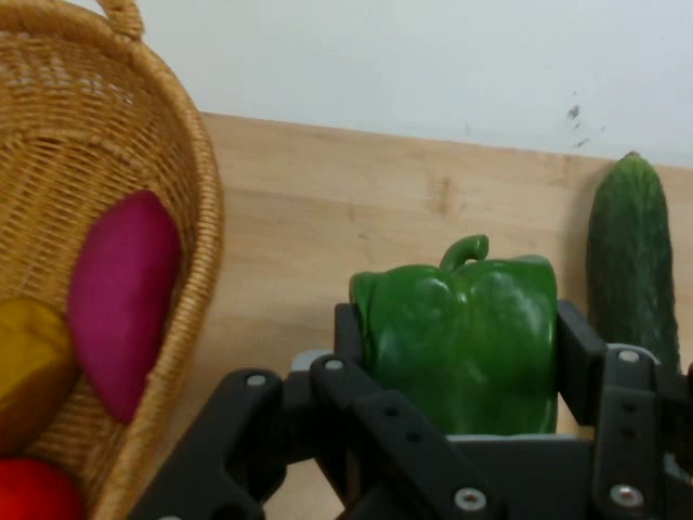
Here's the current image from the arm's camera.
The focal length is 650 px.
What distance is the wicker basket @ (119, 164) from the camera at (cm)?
About 38.4 centimeters from the camera.

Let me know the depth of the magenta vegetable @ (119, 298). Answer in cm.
About 31.4 centimeters from the camera.

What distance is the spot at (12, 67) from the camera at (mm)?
Maybe 377 millimeters.

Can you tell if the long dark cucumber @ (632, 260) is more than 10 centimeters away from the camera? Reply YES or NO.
YES

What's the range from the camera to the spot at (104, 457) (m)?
It's roughly 0.330 meters from the lens.

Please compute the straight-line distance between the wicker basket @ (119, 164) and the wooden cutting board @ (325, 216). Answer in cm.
Approximately 12.5 centimeters.

